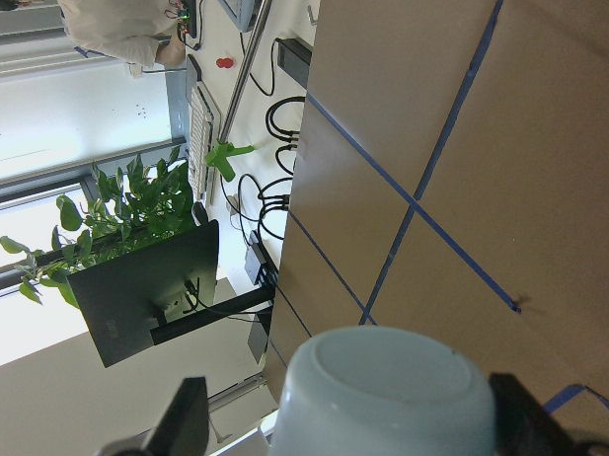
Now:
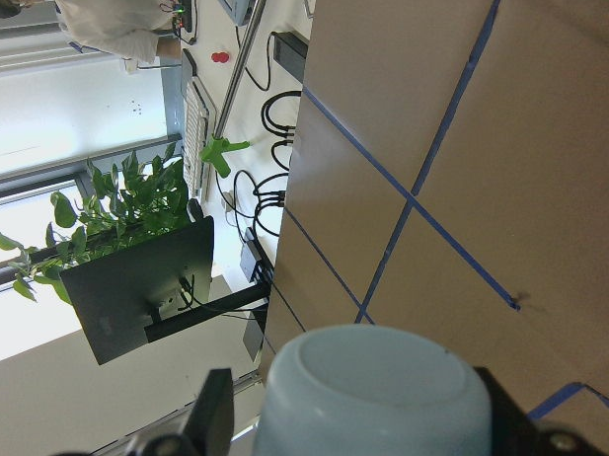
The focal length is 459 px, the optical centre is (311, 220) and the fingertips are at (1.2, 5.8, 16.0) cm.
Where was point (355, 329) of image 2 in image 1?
[366, 330]
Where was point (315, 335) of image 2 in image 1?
[329, 335]
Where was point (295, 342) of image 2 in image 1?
[311, 342]
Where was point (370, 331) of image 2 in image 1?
[380, 331]
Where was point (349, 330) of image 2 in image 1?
[361, 330]
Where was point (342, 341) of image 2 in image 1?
[355, 341]
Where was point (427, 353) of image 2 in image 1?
[435, 353]
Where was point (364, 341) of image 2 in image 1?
[375, 341]
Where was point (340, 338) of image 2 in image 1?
[352, 338]
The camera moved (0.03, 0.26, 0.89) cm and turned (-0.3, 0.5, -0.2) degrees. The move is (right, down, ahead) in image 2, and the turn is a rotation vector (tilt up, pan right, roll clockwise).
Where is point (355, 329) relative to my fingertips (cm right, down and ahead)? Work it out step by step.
Same point in image 1: (366, 330)
Lens distortion: small
With the camera's turn undone = (366, 330) rotated by (0.3, -0.5, 0.2) degrees = (361, 328)
Shift in x = 361 − 355 = 6 px, too small to triangulate
Estimated depth ≈ 15.3 cm
Right of the camera = (x − centre x) × depth ÷ focal length = (355 − 311) × 15.3 ÷ 459 = 1.5 cm
Down from the camera = (y − centre y) × depth ÷ focal length = (329 − 220) × 15.3 ÷ 459 = 3.6 cm
From the fingertips = (right, down, depth) − fingertips = (1.5, 3.6, 15.3) − (1.2, 5.8, 16.0) = (0.3, -2.2, -0.7) cm
Would the fingertips close on that exact spot? no
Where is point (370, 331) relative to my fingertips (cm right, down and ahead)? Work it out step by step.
Same point in image 1: (380, 331)
Lens distortion: small
With the camera's turn undone = (380, 331) rotated by (0.3, -0.5, 0.2) degrees = (375, 329)
Shift in x = 375 − 370 = 5 px, too small to triangulate
Estimated depth ≈ 15.2 cm
Right of the camera = (x − centre x) × depth ÷ focal length = (370 − 311) × 15.2 ÷ 459 = 2.0 cm
Down from the camera = (y − centre y) × depth ÷ focal length = (331 − 220) × 15.2 ÷ 459 = 3.7 cm
From the fingertips = (right, down, depth) − fingertips = (2.0, 3.7, 15.2) − (1.2, 5.8, 16.0) = (0.8, -2.1, -0.8) cm
Would the fingertips close on that exact spot? no
